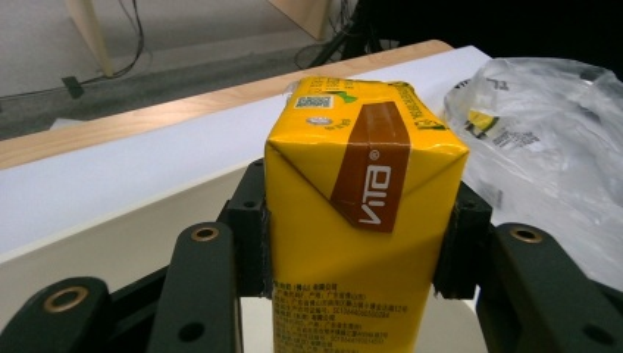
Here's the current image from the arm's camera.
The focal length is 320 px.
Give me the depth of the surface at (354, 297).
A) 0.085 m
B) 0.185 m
A

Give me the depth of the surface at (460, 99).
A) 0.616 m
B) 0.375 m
B

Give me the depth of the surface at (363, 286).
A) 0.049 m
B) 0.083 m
B

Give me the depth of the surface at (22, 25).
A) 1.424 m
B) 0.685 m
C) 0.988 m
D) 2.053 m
A

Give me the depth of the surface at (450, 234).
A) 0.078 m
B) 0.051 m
A

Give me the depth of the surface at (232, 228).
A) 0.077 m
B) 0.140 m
A

